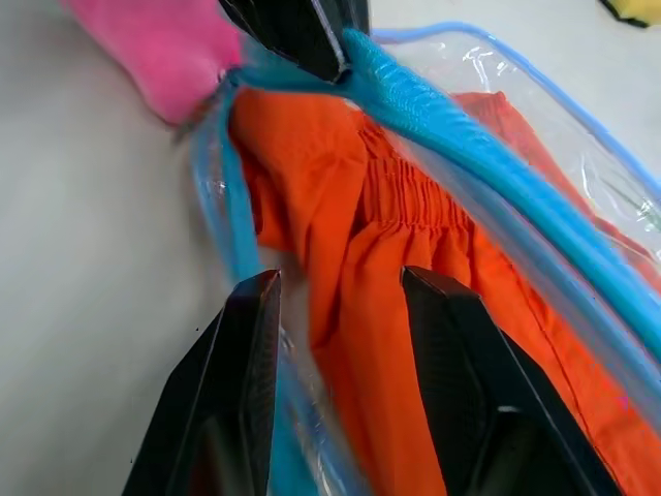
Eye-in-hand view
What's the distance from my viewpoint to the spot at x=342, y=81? It's 8.4 cm away.
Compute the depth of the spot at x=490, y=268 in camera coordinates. 15.5 cm from the camera.
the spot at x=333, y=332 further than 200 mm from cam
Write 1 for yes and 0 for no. 0
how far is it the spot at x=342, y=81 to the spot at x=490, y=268 approx 10.2 cm
